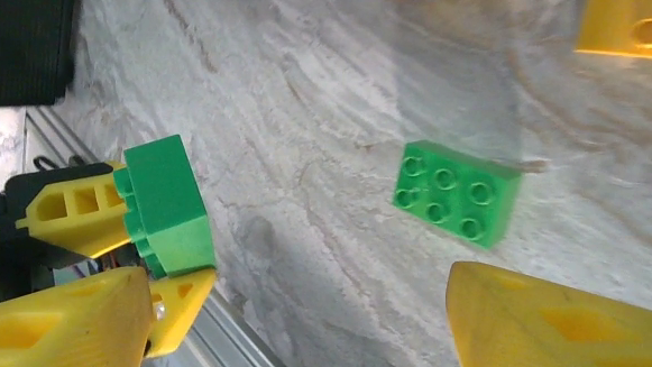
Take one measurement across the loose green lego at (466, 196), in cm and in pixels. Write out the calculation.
Actual span: about 5.0 cm
Edges: (397, 178), (512, 209)
Span in the image = sqrt((512 - 397)^2 + (209 - 178)^2) = 119 px
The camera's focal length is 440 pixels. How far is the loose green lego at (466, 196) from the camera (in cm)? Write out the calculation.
Depth = focal length * actual span / span in the image = 440 * 5.0 / 119 = 18.5 cm
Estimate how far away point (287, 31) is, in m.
0.280
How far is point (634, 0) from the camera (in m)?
0.141
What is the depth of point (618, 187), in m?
0.163
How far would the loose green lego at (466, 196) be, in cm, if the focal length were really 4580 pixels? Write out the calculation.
Depth = focal length * actual span / span in the image = 4580 * 5.0 / 119 = 192.4 cm
